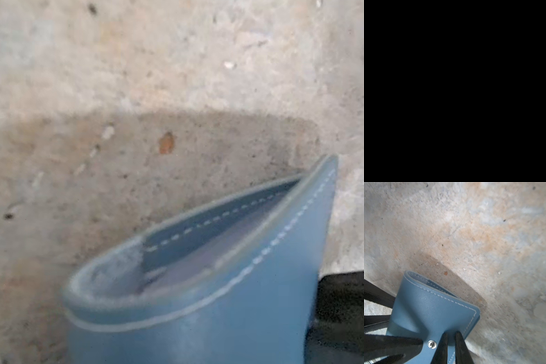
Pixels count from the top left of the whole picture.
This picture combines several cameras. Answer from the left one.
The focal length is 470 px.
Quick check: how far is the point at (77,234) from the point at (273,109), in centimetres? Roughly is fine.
about 5 centimetres
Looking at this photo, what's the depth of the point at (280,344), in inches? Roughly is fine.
about 3 inches
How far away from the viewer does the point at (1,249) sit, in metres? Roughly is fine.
about 0.07 metres
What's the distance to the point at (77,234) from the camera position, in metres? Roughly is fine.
about 0.08 metres
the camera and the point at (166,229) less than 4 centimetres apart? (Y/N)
N
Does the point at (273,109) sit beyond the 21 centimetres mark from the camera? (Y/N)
N
